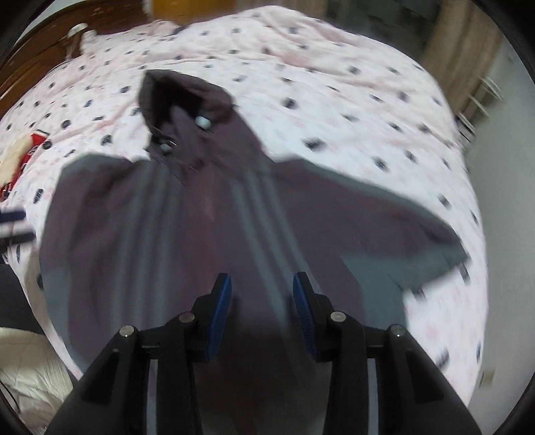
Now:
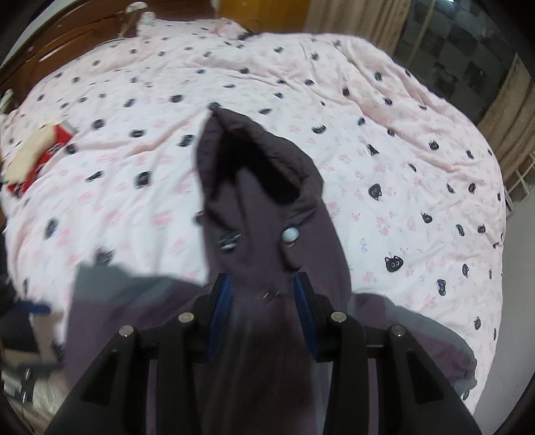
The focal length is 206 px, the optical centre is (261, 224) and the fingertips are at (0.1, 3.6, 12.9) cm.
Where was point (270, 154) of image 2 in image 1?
[185, 85]
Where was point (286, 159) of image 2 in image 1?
[196, 86]
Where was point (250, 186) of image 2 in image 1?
[178, 113]
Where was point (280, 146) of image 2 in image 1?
[192, 80]
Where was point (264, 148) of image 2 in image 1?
[181, 83]
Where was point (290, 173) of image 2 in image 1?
[199, 92]
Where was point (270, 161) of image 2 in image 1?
[186, 89]
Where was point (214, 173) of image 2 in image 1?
[152, 111]
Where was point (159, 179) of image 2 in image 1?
[117, 137]
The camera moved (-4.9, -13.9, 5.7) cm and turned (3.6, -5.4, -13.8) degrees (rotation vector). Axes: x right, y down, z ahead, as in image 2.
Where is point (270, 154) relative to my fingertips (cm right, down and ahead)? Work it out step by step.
In image 1: (185, 85)
Lens distortion: too large to triangulate
Depth ≈ 20.2 cm
Right of the camera ≈ 0.9 cm
Down from the camera ≈ -7.1 cm
Offset = (right, down, depth) - fingertips = (0.9, -7.1, 20.2) - (0.1, 3.6, 12.9) = (0.8, -10.7, 7.3) cm
Between the fingers? no
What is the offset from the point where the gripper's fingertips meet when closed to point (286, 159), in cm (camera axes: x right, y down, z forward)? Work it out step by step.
In image 1: (196, 86)
Lens distortion: too large to triangulate
Depth ≈ 20.2 cm
Right of the camera ≈ 2.5 cm
Down from the camera ≈ -6.6 cm
Offset = (right, down, depth) - fingertips = (2.5, -6.6, 20.2) - (0.1, 3.6, 12.9) = (2.4, -10.2, 7.3) cm
Between the fingers? no
